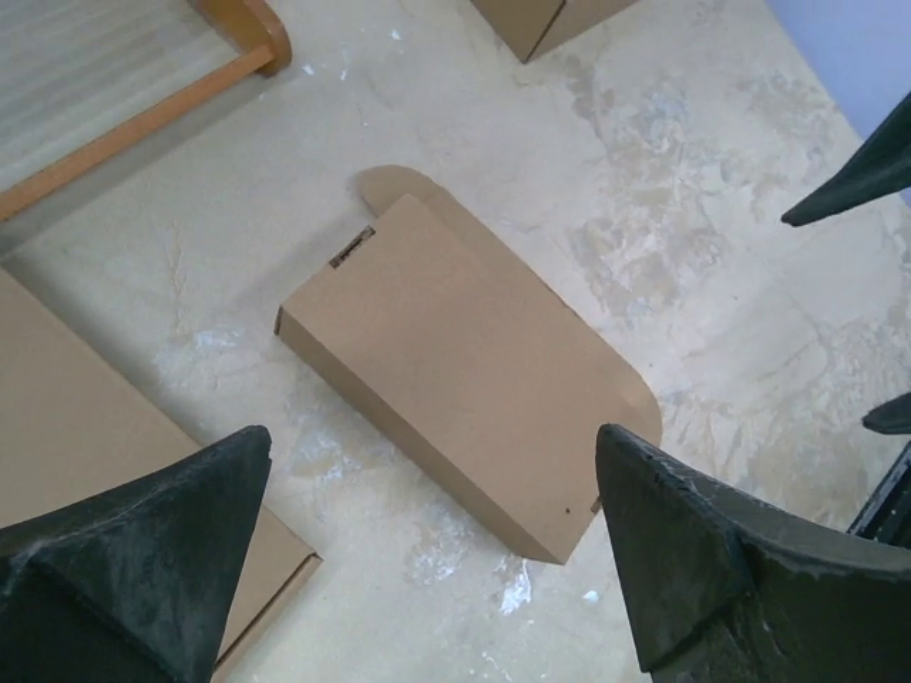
What's the along-axis gap between the gripper tips and the paper box at (533, 27)?
[a] 0.563 m
[b] 0.344 m
Answer: b
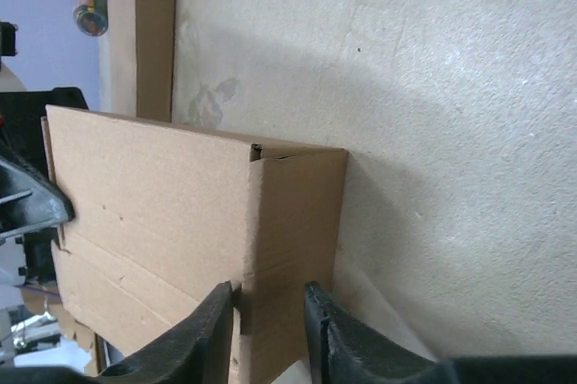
What's the along-axis gap between the gripper tips and the box at (186, 210)?
[a] 0.016 m
[b] 0.031 m
[c] 0.061 m
[d] 0.008 m
Answer: b
